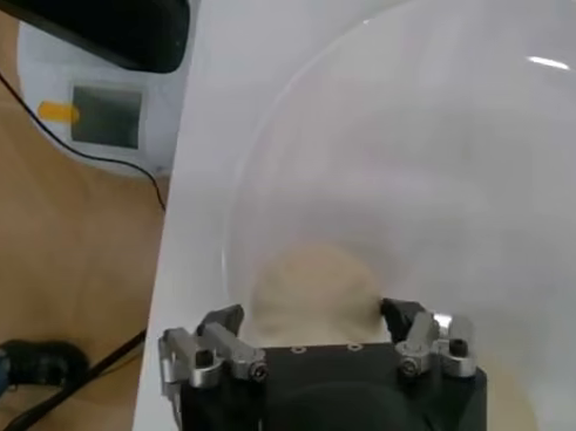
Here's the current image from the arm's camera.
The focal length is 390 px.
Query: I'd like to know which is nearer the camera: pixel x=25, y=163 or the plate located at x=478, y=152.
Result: plate located at x=478, y=152
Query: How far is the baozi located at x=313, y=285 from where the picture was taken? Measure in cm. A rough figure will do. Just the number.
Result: 23
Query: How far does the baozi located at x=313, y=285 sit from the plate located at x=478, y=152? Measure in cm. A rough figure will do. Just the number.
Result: 13
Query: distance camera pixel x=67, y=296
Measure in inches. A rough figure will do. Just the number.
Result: 42
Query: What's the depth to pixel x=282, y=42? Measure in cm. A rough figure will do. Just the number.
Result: 27
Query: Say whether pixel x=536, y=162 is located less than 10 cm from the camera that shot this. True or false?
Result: false
